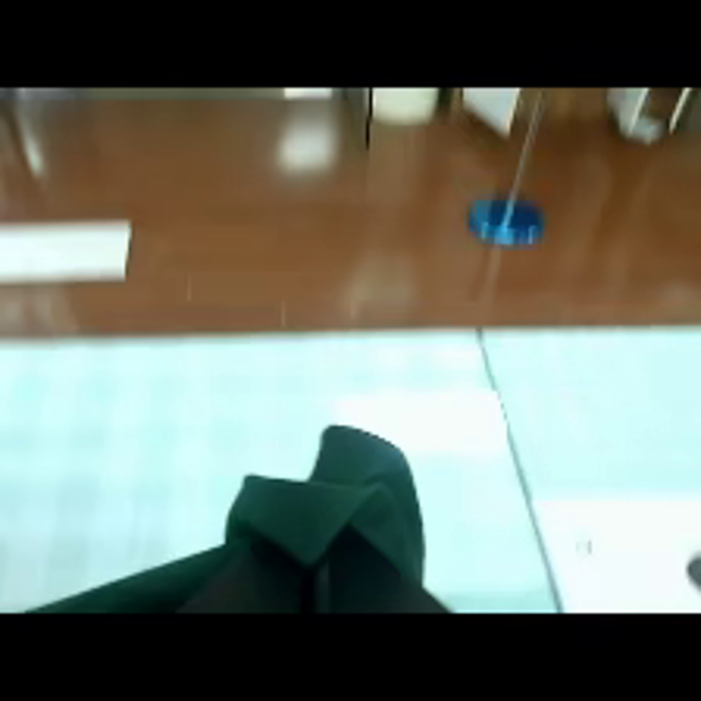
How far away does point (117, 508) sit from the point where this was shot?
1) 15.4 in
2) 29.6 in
2
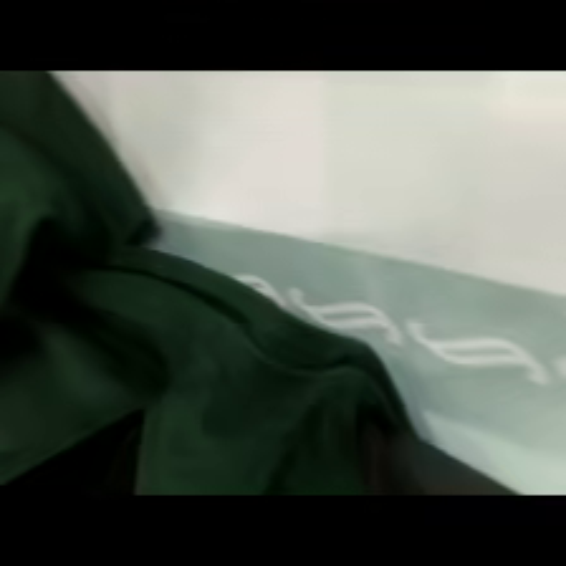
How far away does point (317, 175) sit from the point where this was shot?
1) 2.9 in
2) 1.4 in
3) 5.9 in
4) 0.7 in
3
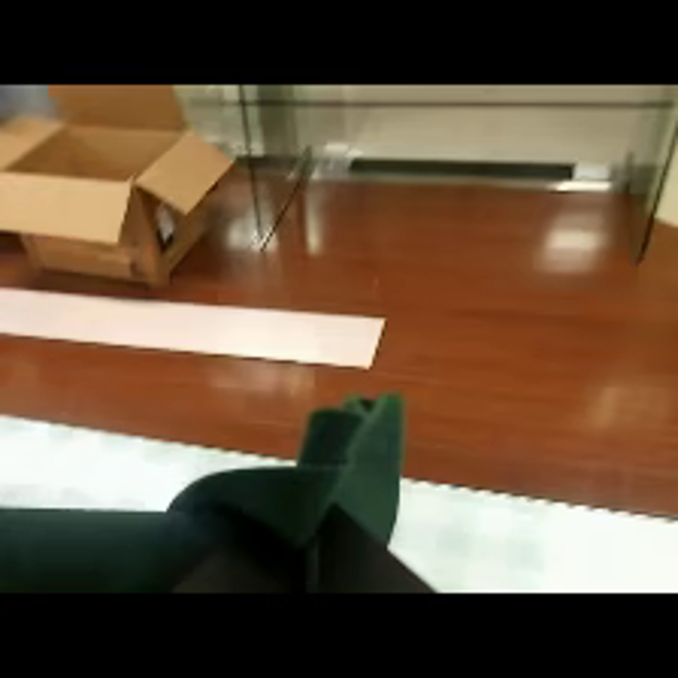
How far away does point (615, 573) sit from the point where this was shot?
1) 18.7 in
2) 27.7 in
2
